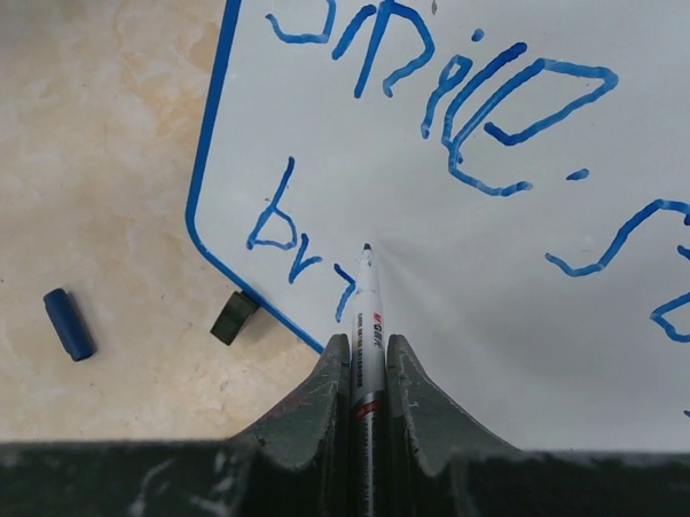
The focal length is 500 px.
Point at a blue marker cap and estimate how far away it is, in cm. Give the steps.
Position in the image: (61, 310)
Edges: (51, 291), (85, 357)
Size in pixels = √((85 − 51)² + (357 − 291)²) = 74 px
Real size ≈ 4.2 cm
Depth = focal length × real size / size in pixels = 500 × 4.2 / 74 = 28.4 cm
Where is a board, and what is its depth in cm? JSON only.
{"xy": [592, 159], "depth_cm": 14.9}
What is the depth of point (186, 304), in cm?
28.6
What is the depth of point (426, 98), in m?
0.164
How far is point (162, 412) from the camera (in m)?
0.277
